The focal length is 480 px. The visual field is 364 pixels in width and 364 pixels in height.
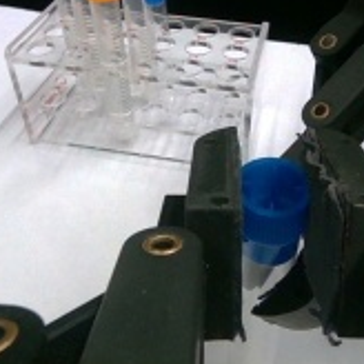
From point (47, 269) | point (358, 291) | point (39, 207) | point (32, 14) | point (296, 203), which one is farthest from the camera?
point (32, 14)

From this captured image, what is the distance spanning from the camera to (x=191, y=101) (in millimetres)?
357

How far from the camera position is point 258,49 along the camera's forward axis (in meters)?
0.304

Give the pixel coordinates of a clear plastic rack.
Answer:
(201, 98)

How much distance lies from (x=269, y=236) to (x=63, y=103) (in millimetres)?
295

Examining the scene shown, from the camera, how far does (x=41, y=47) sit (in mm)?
315

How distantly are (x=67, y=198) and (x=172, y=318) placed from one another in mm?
263

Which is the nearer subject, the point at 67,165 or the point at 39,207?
the point at 39,207

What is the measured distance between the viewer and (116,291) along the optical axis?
0.207 ft

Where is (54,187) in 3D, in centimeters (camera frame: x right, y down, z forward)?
(-8.1, 0.3, 31.9)

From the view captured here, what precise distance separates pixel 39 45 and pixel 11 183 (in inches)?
3.55

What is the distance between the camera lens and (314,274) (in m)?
0.098

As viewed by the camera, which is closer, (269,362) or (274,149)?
(269,362)

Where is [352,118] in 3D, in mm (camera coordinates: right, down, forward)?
(46, -17, 127)

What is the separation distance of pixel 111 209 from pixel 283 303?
0.203 metres

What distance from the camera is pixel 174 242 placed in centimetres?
7.3

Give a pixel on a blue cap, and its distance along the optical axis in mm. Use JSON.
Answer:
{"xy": [271, 209], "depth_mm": 98}

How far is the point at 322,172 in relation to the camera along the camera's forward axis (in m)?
0.088

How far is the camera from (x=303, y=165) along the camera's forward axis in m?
0.095
